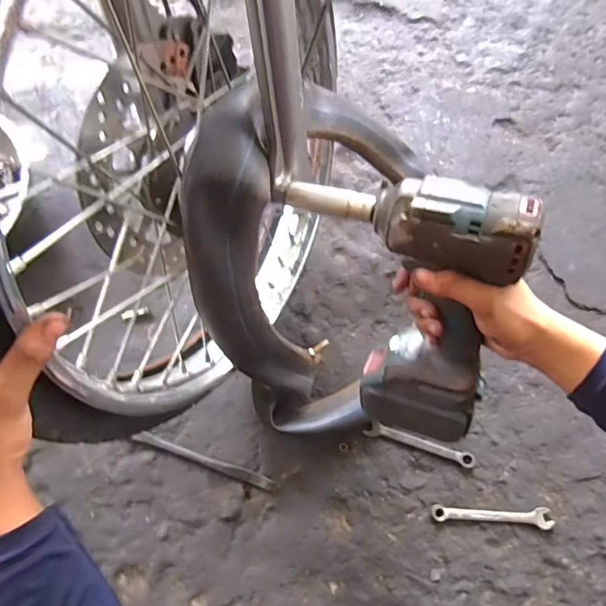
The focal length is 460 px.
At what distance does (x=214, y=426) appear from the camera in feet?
2.166

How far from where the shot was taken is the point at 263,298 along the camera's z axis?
0.607m

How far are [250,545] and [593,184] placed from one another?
76.7 cm

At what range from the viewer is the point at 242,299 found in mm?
444

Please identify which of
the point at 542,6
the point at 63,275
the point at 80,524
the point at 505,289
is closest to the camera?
the point at 505,289

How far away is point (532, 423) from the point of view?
0.662 m

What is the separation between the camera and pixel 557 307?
72.5 cm

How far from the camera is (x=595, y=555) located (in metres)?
0.613

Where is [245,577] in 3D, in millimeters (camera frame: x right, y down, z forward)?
(-75, 361, 611)

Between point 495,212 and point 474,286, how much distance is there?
0.187 ft

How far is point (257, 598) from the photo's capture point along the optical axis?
604 millimetres

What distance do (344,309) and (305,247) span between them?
0.128 metres

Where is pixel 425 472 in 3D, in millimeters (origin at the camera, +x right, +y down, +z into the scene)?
(171, 237, 648)

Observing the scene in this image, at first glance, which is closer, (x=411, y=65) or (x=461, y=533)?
(x=461, y=533)

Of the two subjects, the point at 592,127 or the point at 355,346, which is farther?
the point at 592,127

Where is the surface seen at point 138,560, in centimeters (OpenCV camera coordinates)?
(-21.9, 34.3, 61.9)

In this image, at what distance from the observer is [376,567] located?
2.012 feet

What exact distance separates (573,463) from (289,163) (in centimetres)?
57.2

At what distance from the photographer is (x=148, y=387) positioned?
1.473ft

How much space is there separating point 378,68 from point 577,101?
352mm

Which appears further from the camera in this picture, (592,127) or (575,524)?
(592,127)

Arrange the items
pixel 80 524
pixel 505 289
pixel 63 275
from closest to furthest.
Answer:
pixel 505 289 → pixel 80 524 → pixel 63 275

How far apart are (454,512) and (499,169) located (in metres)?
0.540
